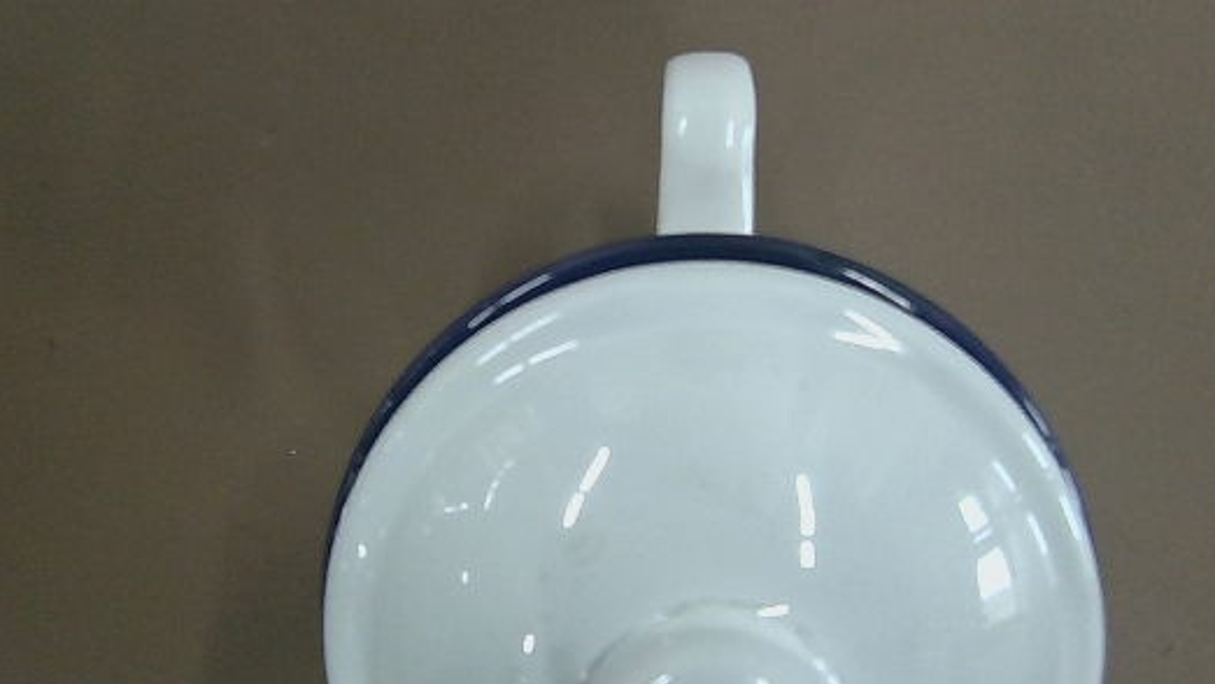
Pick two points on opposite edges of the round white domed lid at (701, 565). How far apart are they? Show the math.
True size ~ 9.5 cm
Edge pixels: (329, 565), (1095, 565)
Apparent size = 1095 - 329 = 766 px
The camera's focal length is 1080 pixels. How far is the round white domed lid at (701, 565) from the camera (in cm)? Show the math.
Depth = focal length * true size / apparent size = 1080 * 9.5 / 766 = 13.4 cm
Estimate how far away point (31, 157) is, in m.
0.250
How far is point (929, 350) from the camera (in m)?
0.129
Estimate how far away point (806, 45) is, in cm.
23.5
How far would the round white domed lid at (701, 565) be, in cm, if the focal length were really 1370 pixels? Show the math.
Depth = focal length * true size / apparent size = 1370 * 9.5 / 766 = 17.0 cm
